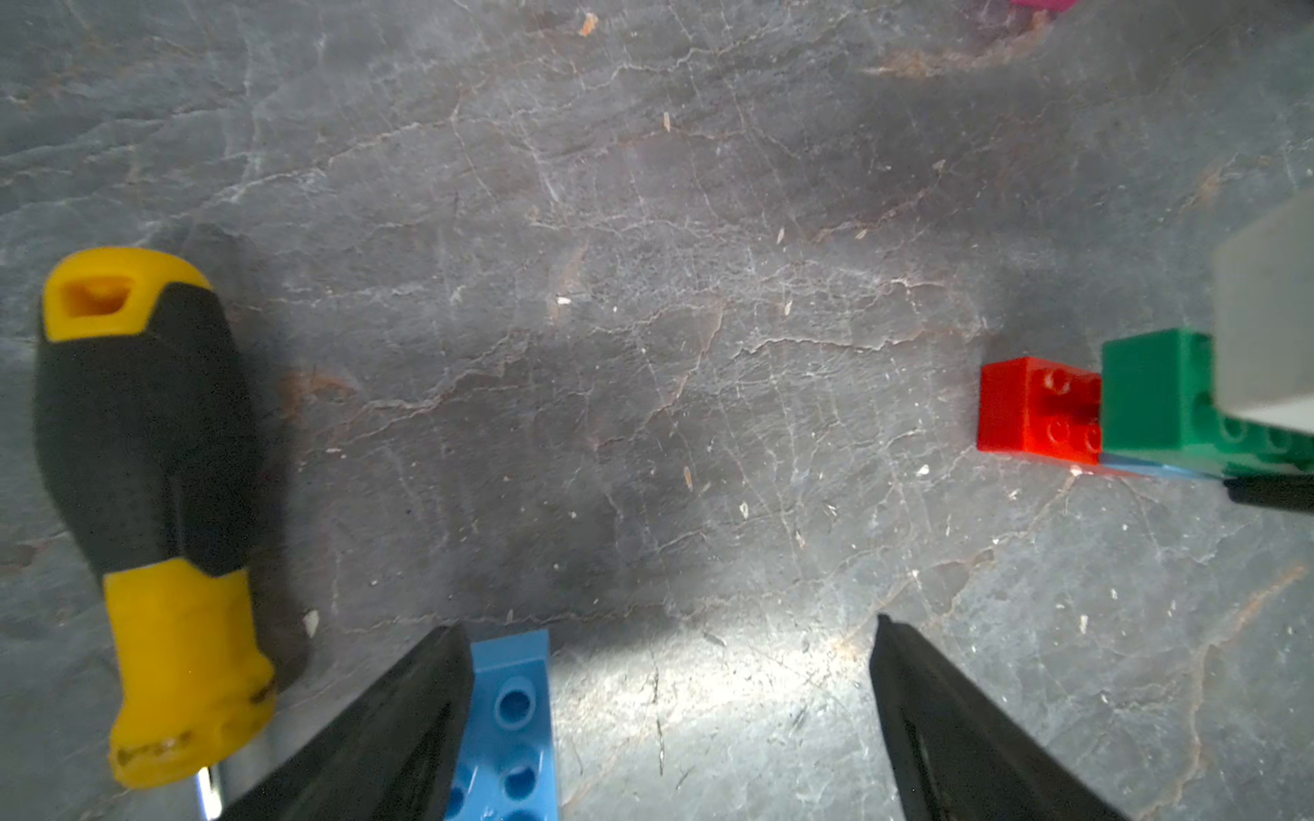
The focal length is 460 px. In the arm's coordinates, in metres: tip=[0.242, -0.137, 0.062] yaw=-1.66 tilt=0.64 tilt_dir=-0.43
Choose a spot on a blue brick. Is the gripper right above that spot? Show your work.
Blue brick: at (504, 785)
Going straight down, the gripper lands at: (626, 597)
Error right in the picture ≈ -0.033 m
Error up in the picture ≈ -0.034 m
Picture right, in the arm's axes = (cos(yaw), sin(yaw)) = (cos(-1.66), sin(-1.66)) = (-0.089, -0.996)
Picture up, in the arm's axes = (-sin(yaw), cos(yaw)) = (0.996, -0.089)
Move = error right * picture right + error up * picture up = -0.033 * (-0.089, -0.996) + (-0.034) * (0.996, -0.089) = (-0.031, 0.036) m
New position = tip + move = (0.242, -0.137) + (-0.031, 0.036) = (0.211, -0.101) m
Length of the move = sqrt((-0.031)^2 + 0.036^2) = 0.048 m
Lined up (within 0.02 m)? 0.048 >= 0.02, so no
